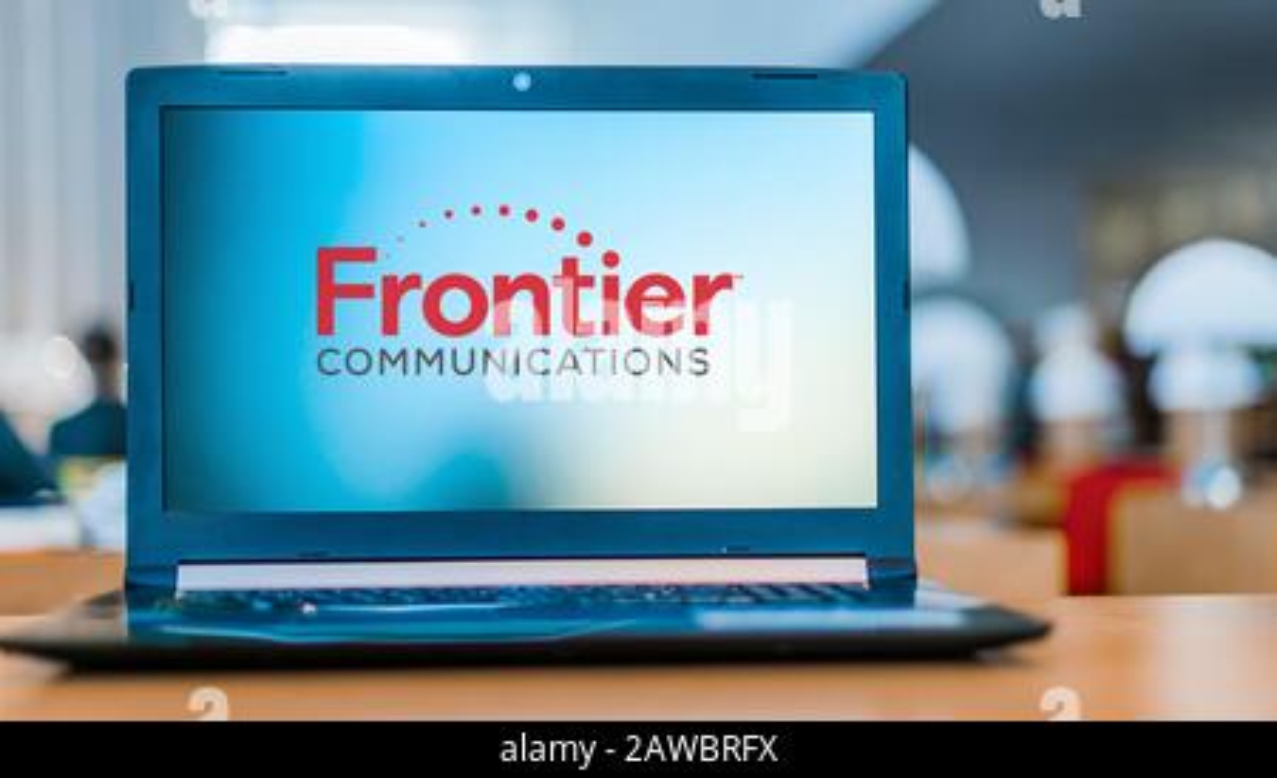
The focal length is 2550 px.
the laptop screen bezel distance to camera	1.3 m.
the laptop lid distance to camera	1.3 m.
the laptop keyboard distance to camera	1.2 m.
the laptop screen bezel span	0.4 m.
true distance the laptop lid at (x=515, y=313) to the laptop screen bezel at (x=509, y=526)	0.1 m.
